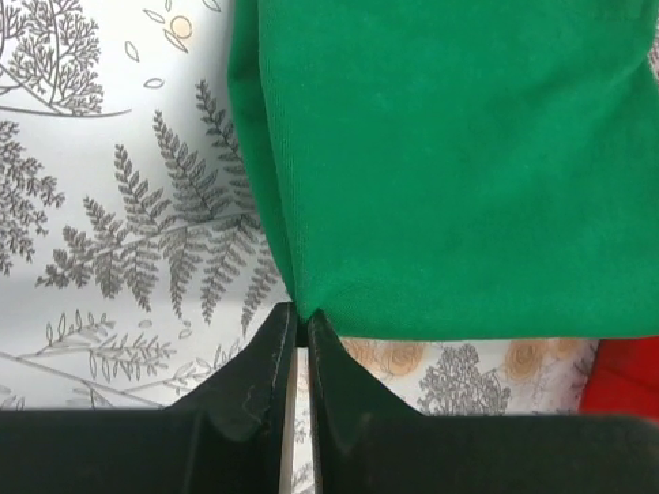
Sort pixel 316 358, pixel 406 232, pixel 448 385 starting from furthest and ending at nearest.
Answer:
pixel 448 385 → pixel 406 232 → pixel 316 358

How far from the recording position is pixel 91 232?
0.592 ft

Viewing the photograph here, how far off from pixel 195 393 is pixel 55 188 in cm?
11.8

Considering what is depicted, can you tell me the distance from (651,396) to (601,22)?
0.234 meters

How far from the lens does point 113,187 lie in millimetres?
181

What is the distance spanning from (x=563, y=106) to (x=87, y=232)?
210 mm

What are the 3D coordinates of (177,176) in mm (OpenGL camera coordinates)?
(-55, 26, -192)

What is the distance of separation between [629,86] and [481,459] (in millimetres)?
294

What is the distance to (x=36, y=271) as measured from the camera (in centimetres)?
17.3

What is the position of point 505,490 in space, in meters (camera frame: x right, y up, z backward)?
(0.010, -0.014, -0.031)

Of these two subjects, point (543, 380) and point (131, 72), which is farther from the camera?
point (543, 380)

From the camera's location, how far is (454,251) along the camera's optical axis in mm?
203

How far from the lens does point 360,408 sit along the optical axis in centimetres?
7.9

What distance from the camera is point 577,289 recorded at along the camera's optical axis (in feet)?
0.712

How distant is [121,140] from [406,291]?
109 millimetres

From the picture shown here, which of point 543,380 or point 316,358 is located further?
point 543,380

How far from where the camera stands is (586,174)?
0.246m

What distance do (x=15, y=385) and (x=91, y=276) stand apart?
0.045 meters

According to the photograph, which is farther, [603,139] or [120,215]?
[603,139]

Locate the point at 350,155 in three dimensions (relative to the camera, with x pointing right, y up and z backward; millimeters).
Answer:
(7, 33, -194)

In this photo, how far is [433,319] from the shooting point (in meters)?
0.177

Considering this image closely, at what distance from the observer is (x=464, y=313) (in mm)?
185

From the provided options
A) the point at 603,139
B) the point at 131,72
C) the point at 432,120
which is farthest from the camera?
the point at 603,139
